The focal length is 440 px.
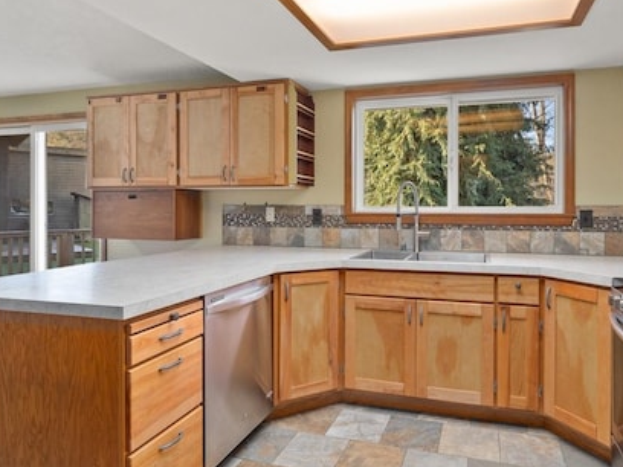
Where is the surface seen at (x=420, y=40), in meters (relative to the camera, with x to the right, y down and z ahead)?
(0.59, -1.03, 2.24)

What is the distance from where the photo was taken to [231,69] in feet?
9.57

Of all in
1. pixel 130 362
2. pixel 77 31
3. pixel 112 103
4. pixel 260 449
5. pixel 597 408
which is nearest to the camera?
pixel 130 362

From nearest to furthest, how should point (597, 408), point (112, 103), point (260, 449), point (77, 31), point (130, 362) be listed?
1. point (130, 362)
2. point (597, 408)
3. point (260, 449)
4. point (77, 31)
5. point (112, 103)

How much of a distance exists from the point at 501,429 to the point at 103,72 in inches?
149

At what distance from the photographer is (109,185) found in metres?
3.61

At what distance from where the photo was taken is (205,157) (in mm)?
3272

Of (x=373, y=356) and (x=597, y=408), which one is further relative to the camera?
(x=373, y=356)

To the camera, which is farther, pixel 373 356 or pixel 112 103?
pixel 112 103

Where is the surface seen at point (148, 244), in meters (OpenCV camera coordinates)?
(-1.34, 0.08, 3.98)

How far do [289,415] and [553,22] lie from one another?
2.56 m

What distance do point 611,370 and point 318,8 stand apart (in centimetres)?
216

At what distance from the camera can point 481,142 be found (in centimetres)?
296

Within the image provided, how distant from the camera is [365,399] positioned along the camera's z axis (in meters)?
2.69

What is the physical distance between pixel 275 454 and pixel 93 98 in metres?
2.89

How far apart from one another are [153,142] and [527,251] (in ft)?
9.19

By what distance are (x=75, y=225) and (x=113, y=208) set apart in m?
1.22

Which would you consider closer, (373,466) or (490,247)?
(373,466)

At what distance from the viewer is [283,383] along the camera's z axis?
2606 millimetres

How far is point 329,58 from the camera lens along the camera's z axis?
260 centimetres

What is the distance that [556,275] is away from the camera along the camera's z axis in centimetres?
211

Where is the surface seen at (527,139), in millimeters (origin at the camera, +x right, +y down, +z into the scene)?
(1506, -654, 2845)

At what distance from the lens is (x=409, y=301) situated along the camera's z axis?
98.7 inches
